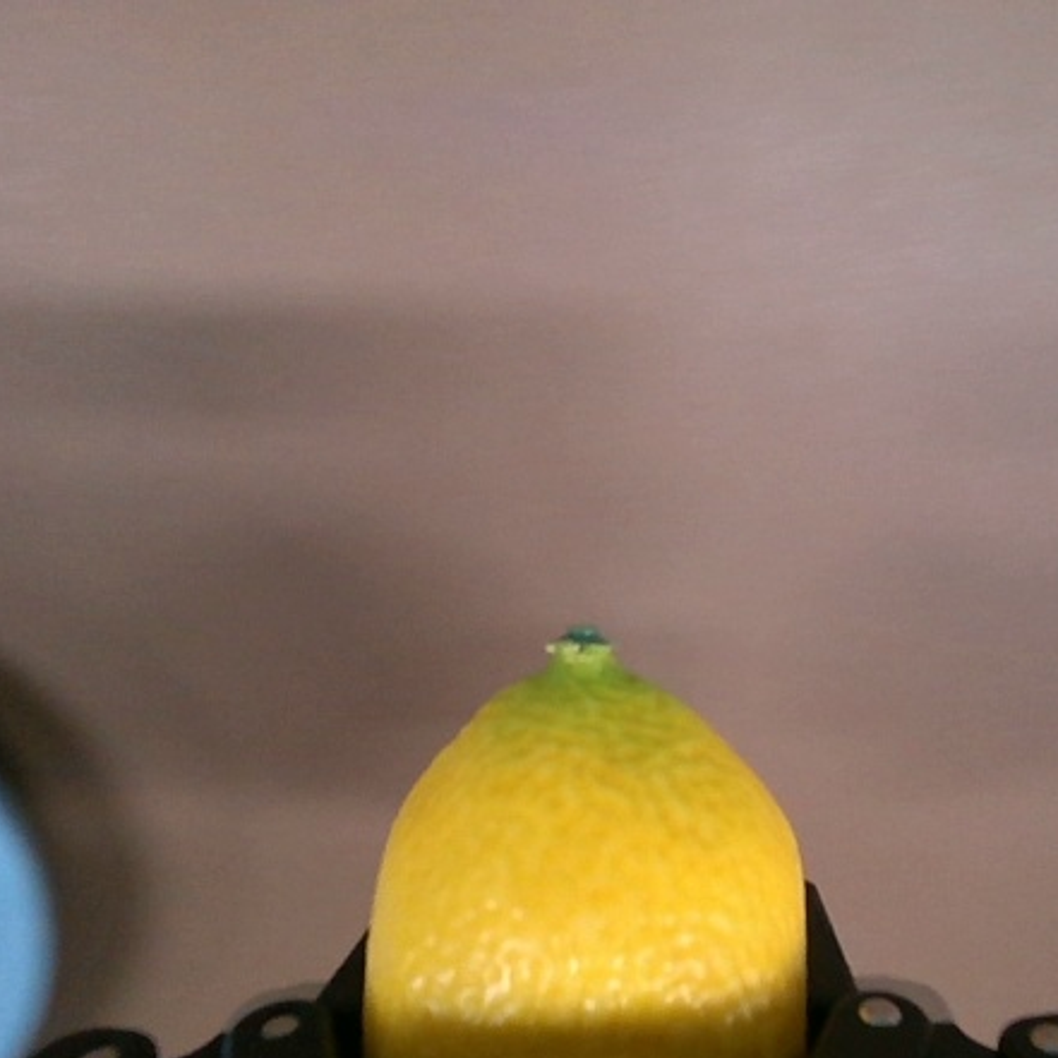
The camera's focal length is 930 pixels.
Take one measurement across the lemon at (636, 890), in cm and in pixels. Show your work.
Real span ~ 5.3 cm
Opposite edges: (377, 890), (802, 890)
Span in the image = 802 - 377 = 425 px
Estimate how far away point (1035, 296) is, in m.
0.265
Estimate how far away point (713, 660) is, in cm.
29.2
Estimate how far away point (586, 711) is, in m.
0.118
